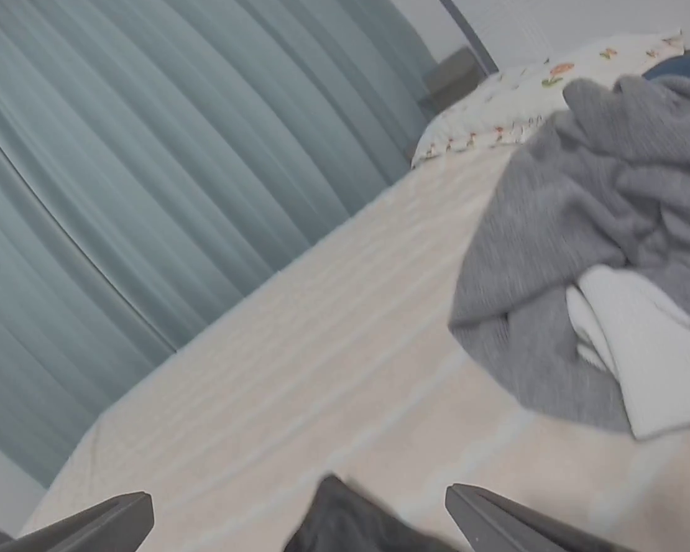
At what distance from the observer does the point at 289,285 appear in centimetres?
78.3

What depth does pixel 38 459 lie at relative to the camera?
1249 millimetres

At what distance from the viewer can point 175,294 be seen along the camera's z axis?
1272 millimetres

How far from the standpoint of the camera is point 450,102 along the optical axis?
1247mm

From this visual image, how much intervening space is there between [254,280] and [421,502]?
1261 mm

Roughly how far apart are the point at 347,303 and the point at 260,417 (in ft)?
0.687

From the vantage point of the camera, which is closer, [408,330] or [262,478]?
[262,478]

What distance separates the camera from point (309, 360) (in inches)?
15.45

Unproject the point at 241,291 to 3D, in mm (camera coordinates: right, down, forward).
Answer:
(-442, 61, 1335)

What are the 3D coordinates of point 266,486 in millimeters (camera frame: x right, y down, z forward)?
(-64, 180, 233)

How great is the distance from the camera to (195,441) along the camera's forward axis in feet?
1.218

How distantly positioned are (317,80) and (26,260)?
5.014 feet

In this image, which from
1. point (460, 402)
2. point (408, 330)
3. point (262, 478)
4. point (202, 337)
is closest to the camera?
point (460, 402)

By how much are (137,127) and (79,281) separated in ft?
2.362

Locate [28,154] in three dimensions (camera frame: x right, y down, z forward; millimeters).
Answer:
(-1339, -615, 979)

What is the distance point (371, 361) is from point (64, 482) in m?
0.982

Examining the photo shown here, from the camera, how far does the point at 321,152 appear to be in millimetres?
1288

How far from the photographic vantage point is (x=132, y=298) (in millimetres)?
1226

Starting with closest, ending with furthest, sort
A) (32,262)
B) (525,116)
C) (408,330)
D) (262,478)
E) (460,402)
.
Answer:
(460,402) → (262,478) → (408,330) → (525,116) → (32,262)

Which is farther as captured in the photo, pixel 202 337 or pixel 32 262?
pixel 32 262

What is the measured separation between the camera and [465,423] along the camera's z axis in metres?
0.192

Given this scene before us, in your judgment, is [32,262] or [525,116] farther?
[32,262]

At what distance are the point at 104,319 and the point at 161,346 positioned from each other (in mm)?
305
